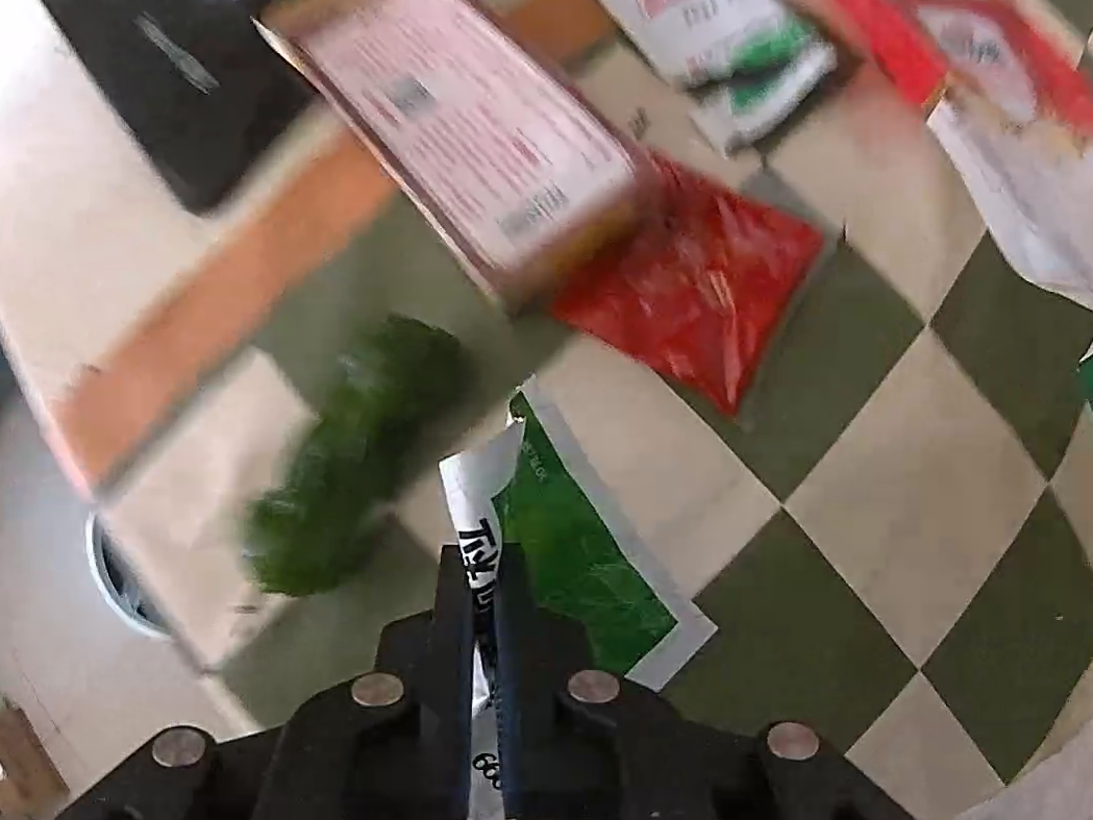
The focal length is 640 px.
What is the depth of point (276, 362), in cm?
22.0
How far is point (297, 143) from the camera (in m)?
0.234
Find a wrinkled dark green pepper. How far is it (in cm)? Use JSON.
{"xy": [312, 530], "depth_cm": 19.3}
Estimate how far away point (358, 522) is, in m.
0.204
